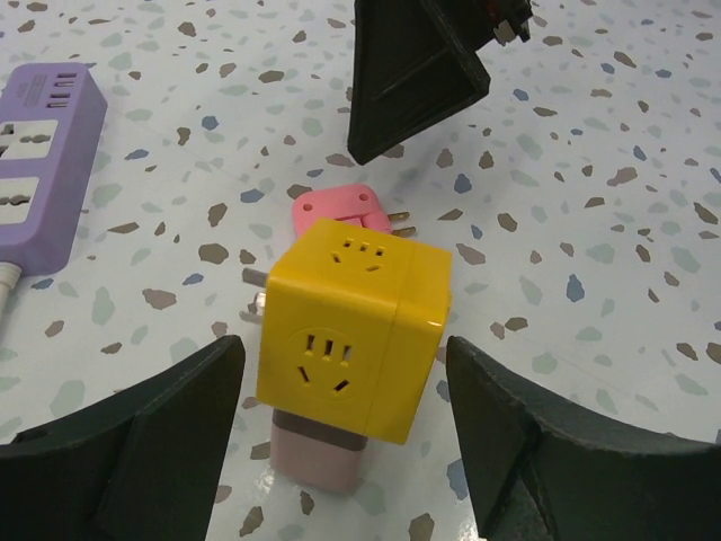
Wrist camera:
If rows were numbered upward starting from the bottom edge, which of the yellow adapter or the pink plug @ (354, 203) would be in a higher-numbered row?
The pink plug

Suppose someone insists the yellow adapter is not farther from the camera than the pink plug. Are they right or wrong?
Right

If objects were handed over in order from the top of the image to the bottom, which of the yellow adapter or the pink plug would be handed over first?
The pink plug

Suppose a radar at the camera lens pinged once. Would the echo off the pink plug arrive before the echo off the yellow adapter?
No

